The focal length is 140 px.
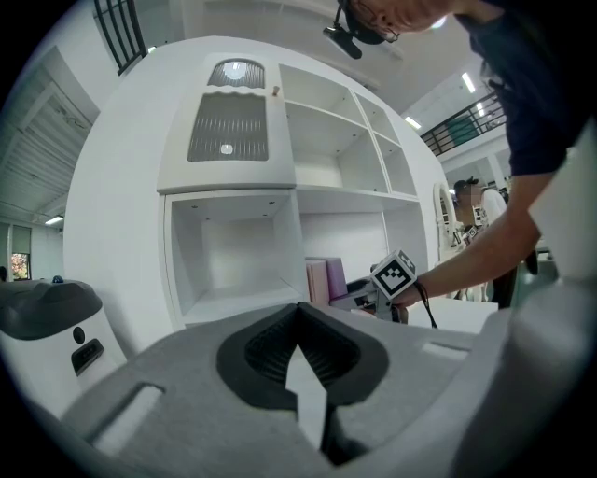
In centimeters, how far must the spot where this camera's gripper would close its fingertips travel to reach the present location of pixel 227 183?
26.2

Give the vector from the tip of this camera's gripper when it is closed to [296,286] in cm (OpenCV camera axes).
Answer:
(-1.3, 6.9, 22.9)

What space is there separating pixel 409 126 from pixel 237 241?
7.743 feet

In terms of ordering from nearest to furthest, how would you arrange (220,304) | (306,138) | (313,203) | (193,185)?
(193,185) → (220,304) → (313,203) → (306,138)

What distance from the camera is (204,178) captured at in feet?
0.779

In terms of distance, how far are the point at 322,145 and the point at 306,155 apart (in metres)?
0.091

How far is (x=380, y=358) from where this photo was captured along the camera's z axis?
41mm

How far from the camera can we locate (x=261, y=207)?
379 millimetres

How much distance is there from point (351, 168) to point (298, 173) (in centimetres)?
26.1

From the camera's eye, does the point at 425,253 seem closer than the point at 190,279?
No

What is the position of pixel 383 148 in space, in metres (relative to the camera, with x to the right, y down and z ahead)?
(0.460, -0.474, 0.614)

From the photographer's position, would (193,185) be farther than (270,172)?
No

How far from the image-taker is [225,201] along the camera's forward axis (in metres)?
0.286

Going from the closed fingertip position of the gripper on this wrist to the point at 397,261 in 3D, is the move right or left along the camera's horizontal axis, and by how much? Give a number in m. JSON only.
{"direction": "right", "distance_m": 0.180}

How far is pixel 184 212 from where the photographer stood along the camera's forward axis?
0.921 feet

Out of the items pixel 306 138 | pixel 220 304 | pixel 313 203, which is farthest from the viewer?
pixel 306 138

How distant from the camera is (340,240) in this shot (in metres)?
0.687

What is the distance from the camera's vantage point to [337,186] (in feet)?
2.234

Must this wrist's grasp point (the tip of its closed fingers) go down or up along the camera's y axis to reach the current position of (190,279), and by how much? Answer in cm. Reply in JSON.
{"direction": "down", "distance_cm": 5.0}

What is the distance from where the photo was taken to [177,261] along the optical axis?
235mm

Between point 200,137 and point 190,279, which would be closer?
point 200,137

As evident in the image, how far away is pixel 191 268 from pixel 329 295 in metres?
0.350

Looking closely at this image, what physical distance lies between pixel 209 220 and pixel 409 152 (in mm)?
1720

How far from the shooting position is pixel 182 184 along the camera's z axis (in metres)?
0.220

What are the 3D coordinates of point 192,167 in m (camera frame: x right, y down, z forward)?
(-0.214, -0.141, 0.229)

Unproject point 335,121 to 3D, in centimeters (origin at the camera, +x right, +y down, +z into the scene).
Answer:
(14.4, -44.6, 44.5)

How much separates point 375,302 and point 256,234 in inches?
16.89
